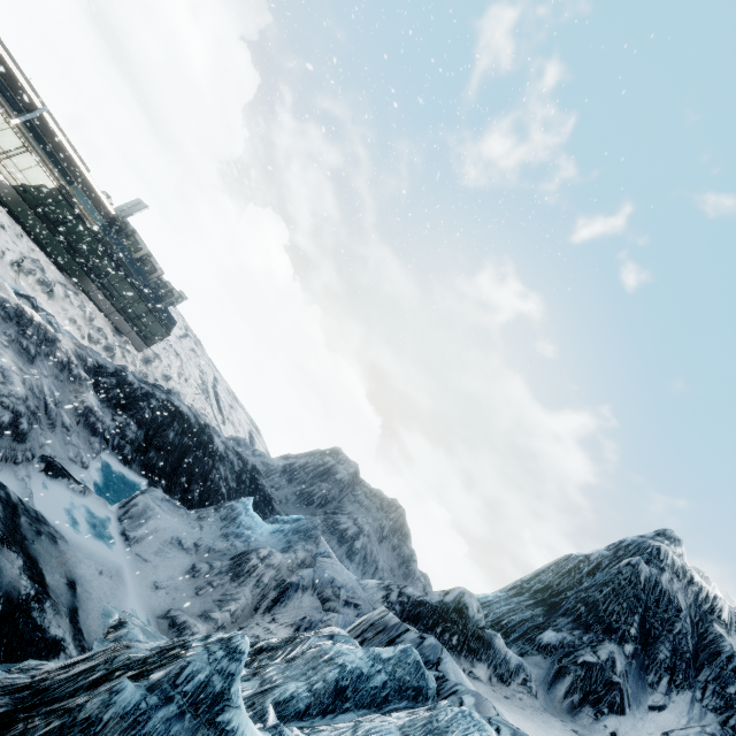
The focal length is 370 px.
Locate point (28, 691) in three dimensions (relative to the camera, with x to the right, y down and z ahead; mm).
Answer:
(-3064, 2919, 3318)

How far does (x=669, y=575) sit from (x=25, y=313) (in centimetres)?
2898

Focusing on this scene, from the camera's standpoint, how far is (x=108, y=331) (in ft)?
82.3

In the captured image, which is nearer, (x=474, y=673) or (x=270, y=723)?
(x=270, y=723)

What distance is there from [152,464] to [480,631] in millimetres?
15065

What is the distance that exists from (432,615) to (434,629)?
0.40m

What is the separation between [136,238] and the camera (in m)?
25.8

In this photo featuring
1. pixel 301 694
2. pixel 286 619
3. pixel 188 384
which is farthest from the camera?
pixel 188 384

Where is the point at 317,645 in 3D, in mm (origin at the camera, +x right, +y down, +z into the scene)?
(-814, 4519, 5988)

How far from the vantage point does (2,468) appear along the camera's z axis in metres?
8.16

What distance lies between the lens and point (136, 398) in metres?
16.8

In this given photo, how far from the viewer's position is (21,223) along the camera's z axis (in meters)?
20.5

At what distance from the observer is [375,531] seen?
1391 inches

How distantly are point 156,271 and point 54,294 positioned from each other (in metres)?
8.95

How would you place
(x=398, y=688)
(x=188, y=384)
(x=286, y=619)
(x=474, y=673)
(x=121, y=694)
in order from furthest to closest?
(x=188, y=384) > (x=474, y=673) > (x=286, y=619) > (x=398, y=688) > (x=121, y=694)

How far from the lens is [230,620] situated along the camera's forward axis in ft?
34.4

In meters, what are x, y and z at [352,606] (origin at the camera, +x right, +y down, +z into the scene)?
(-0.52, 8.02, 12.38)

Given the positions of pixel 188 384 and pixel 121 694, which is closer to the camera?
pixel 121 694

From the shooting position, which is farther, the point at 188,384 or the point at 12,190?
the point at 188,384

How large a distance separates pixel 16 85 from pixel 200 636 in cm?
2945

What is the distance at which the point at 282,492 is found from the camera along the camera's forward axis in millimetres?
34156

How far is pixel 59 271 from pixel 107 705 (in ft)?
89.0

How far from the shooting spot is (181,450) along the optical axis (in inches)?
729
